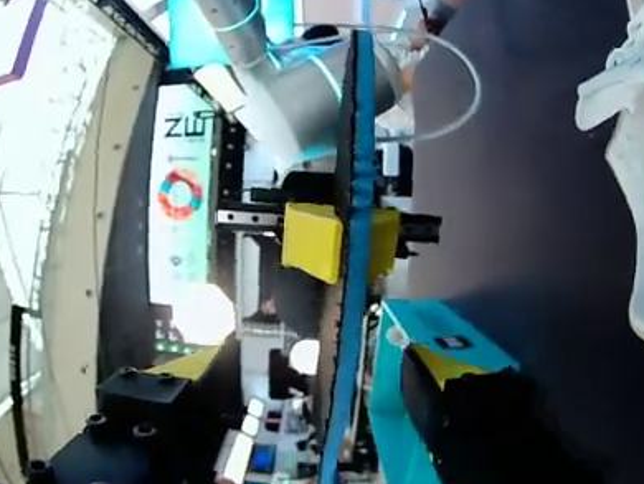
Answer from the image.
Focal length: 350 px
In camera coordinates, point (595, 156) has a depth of 11.1 inches.
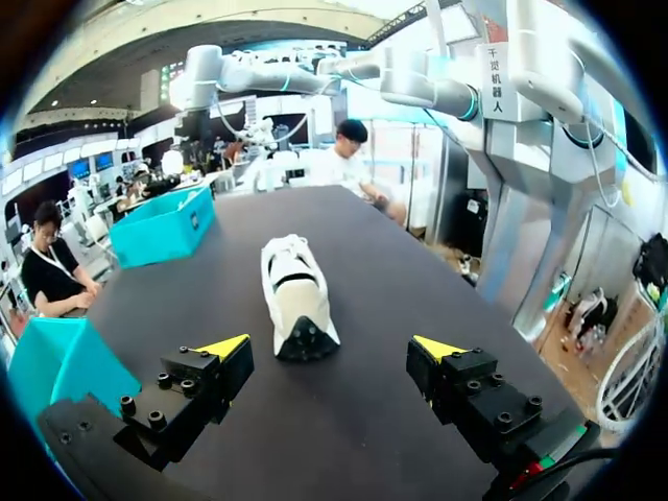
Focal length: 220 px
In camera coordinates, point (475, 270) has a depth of 67.7 inches.
